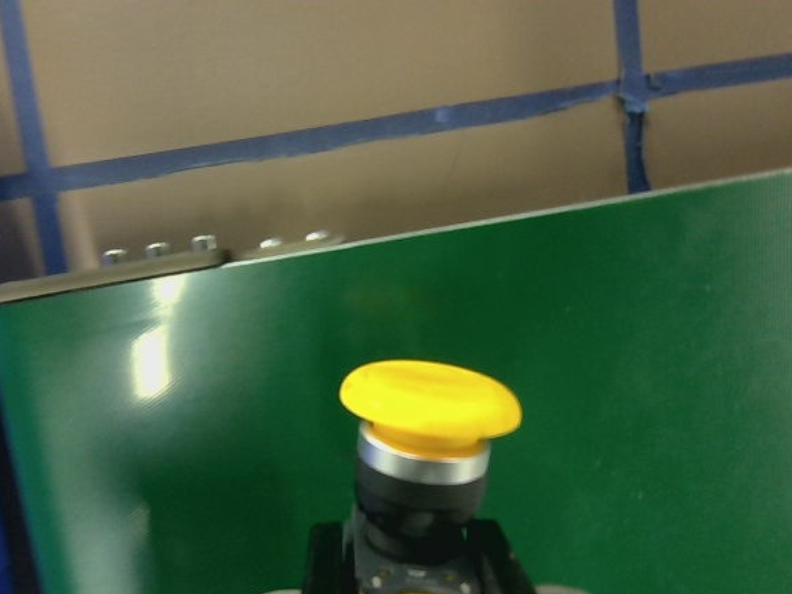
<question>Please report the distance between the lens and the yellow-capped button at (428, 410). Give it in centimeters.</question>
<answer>Approximately 12.9 centimeters.</answer>
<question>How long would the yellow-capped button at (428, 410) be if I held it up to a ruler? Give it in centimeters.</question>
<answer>Approximately 3.7 centimeters.</answer>
